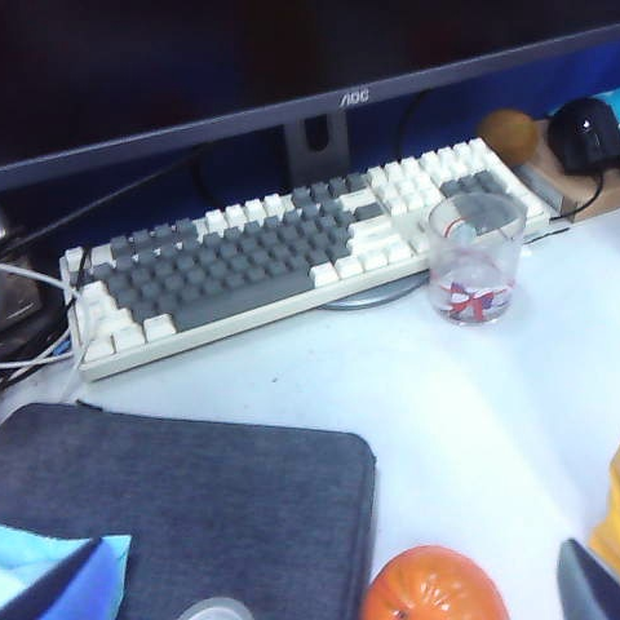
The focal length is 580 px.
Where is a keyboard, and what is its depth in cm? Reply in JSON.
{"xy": [167, 289], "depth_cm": 50.0}
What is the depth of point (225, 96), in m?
0.414
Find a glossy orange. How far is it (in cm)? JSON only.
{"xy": [428, 581], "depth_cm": 28.9}
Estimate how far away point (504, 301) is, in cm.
51.1
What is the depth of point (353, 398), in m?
0.463
